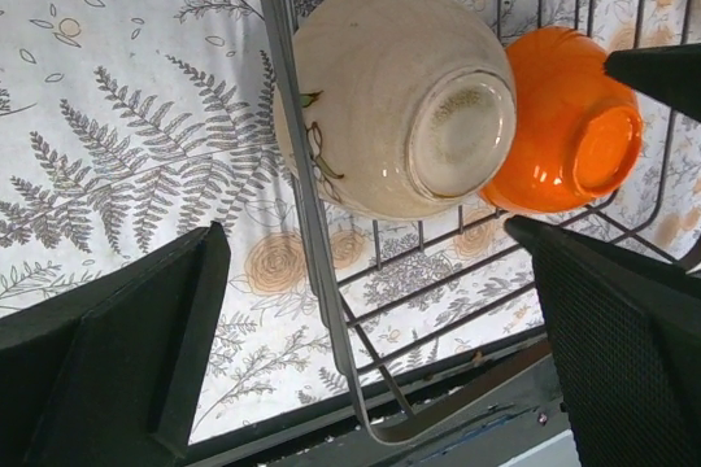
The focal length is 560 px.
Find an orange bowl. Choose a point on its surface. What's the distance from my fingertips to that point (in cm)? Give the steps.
Where the fingertips would meet: pixel (376, 232), depth ≈ 14.9 cm
Orange bowl: pixel (565, 119), depth ≈ 29.7 cm
Ahead = object depth - fingertip depth = 29.7 - 14.9 = 14.8 cm
Right of the fingertips ≈ 9.8 cm
Down from the fingertips ≈ -4.1 cm
Straight-line distance = √(ahead² + right² + down²) = √(14.8² + 9.8² + (-4.1)²) = 18.2 cm
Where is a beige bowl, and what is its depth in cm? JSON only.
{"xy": [404, 97], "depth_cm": 22.1}
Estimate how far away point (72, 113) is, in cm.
23.4
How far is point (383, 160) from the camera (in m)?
0.23
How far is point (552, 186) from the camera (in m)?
0.30
